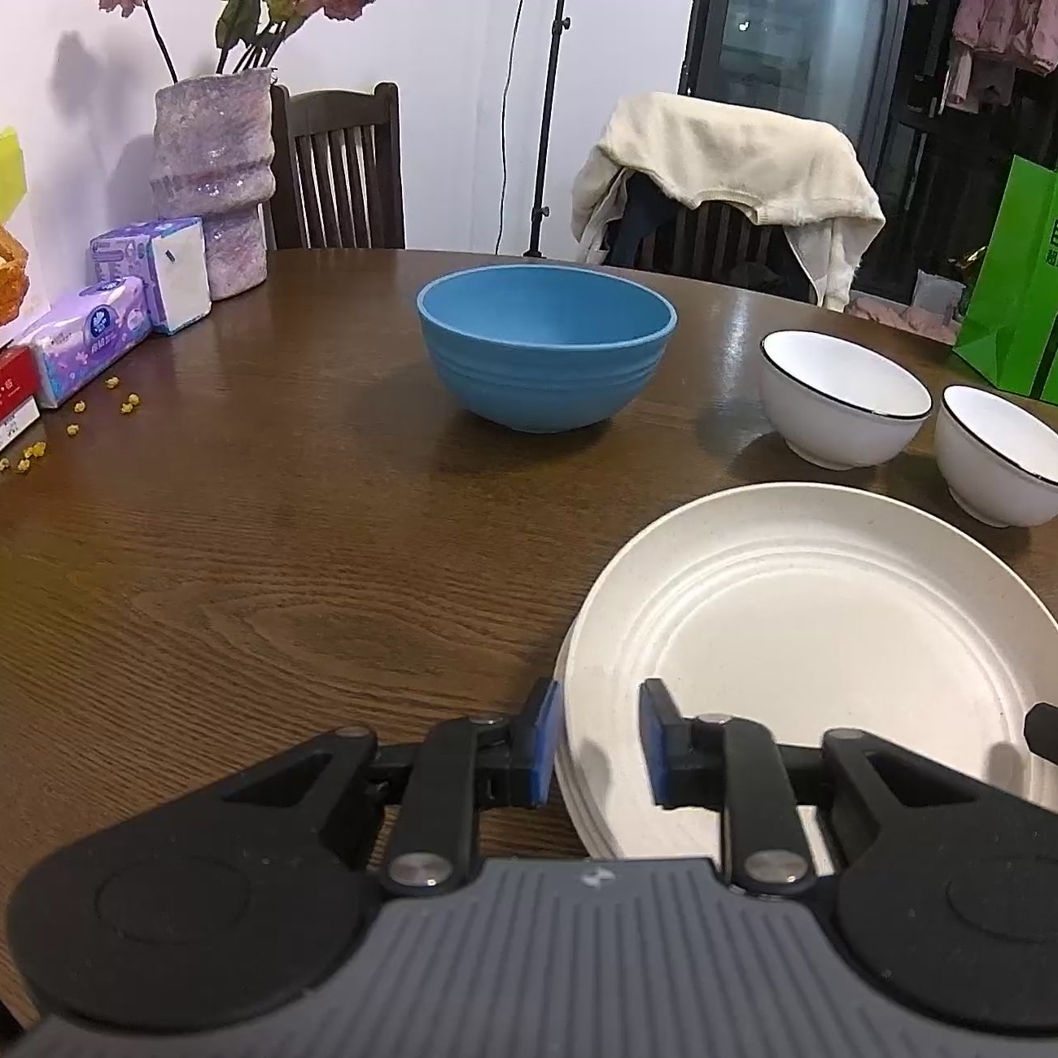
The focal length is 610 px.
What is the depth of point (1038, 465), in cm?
34.7
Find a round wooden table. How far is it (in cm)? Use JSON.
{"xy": [277, 521], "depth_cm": 26.8}
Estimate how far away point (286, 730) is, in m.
0.188
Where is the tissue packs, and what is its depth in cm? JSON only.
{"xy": [94, 338], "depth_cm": 34.7}
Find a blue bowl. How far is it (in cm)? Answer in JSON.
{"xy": [546, 358], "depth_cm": 27.8}
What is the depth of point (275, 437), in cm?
32.2
